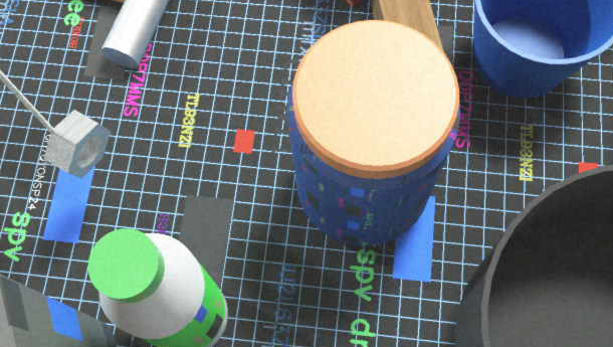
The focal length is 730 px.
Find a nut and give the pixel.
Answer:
[72, 142]

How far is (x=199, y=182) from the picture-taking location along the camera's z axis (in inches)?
18.94

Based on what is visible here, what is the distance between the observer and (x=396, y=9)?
1.576 feet

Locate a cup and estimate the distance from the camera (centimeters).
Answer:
(545, 12), 49.9 centimeters

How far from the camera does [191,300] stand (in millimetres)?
347

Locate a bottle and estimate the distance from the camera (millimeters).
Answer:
(157, 292), 324 millimeters

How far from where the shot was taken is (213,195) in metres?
0.478

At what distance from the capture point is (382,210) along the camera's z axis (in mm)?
385

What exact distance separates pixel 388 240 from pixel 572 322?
119 millimetres

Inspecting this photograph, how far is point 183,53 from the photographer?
513mm

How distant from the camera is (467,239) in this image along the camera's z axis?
46.4 cm

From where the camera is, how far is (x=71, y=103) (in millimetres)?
503

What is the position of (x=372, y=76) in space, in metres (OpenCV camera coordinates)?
(0.031, -0.046, 0.348)

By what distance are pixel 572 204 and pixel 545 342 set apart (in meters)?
0.084

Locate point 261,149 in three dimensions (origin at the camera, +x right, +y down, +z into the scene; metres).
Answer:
(-0.030, -0.016, 0.488)
